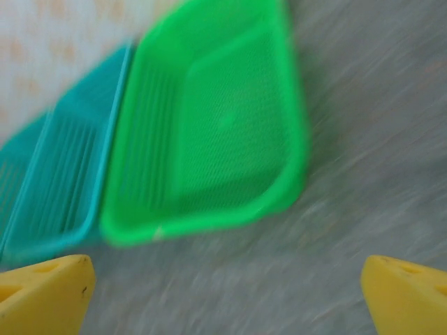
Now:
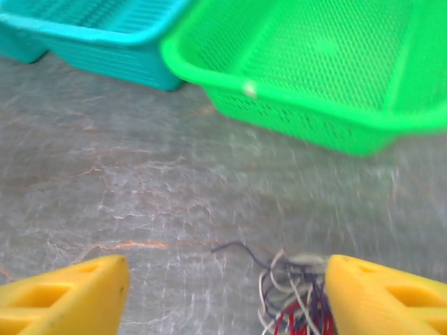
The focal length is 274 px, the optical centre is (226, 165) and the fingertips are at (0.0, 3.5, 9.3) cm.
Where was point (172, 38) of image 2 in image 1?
[106, 210]
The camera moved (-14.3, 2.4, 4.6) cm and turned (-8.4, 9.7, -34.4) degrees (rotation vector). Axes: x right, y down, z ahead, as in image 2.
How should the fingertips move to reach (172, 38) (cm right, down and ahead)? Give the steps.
In image 1: (106, 210)
Lens distortion: small
Corrected for the turn = (106, 210) rotated by (8.4, -9.7, 34.4) degrees = (54, 76)
Disparity in x = 54 − 172 = -118 px
Pixels from centre = 54 − 226 = -172 px
Depth = (focal length × move right − pixels from centre × move ahead) ÷ disparity = (274 × (-14.3) − (-172) × 4.6) ÷ (-118) = (-3918.2 − (-791.2)) ÷ (-118) = -3127 ÷ (-118) = 26.5 cm
Right of the camera = (x − centre x) × depth ÷ focal length = (172 − 226) × 26.5 ÷ 274 = -5.2 cm
Down from the camera = (y − centre y) × depth ÷ focal length = (38 − 165) × 26.5 ÷ 274 = -12.3 cm
From the fingertips = (right, down, depth) − fingertips = (-5.2, -12.3, 26.5) − (0.0, 3.5, 9.3) = (-5.2, -15.8, 17.2) cm
If I closed now, would that point be between the fingertips? no
